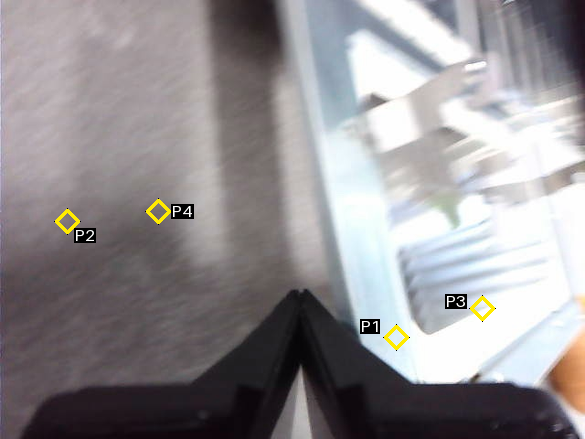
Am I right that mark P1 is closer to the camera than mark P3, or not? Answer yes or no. yes
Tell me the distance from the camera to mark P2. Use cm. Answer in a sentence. I'd estimate 11.2 cm.
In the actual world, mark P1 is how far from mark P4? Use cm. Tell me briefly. Around 8.3 cm, point to point.
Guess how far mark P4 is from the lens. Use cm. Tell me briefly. Looks like 13.2 cm.
